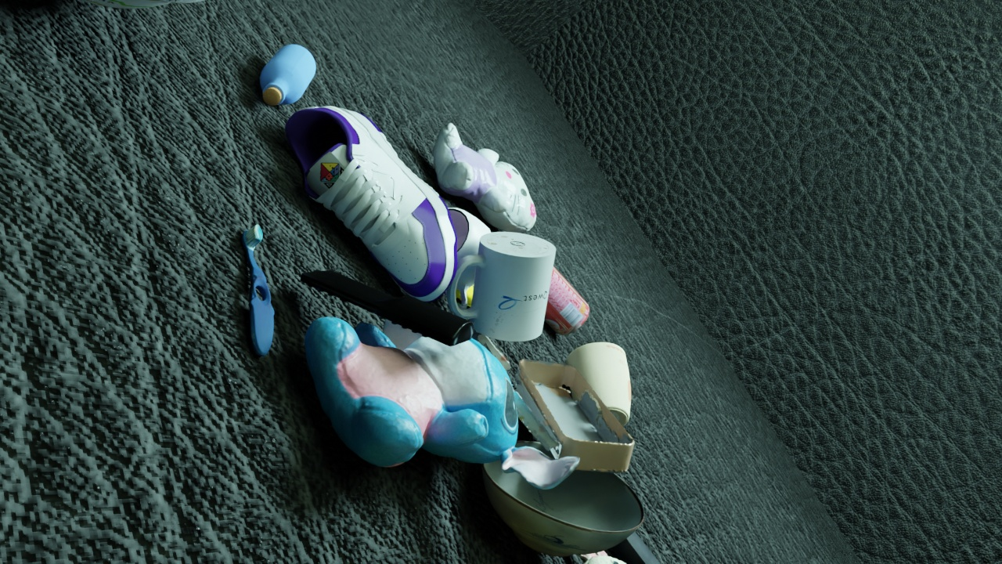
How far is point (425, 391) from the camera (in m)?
0.513
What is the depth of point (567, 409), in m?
0.716
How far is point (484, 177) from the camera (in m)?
1.094
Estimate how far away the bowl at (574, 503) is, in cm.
64.8
